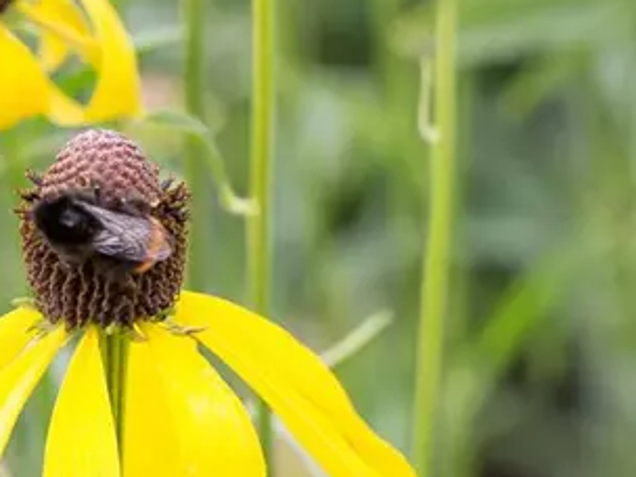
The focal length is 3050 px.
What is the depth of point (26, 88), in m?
0.352
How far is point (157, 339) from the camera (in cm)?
30.4
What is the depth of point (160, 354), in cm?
30.3
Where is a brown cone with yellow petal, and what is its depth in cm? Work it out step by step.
Pixel: (105, 235)
Edges: (99, 130), (107, 327)
Span in the image = √((107 − 99)² + (327 − 130)²) = 197 px
Actual span ≈ 1.9 cm
Distance from the camera = focal length × actual span / span in the image = 3050 × 1.9 / 197 = 29.4 cm
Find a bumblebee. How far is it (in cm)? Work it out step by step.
Pixel: (101, 235)
Edges: (30, 212), (170, 254)
Span in the image = √((170 − 30)² + (254 − 212)²) = 146 px
Actual span ≈ 1.4 cm
Distance from the camera = focal length × actual span / span in the image = 3050 × 1.4 / 146 = 29.2 cm
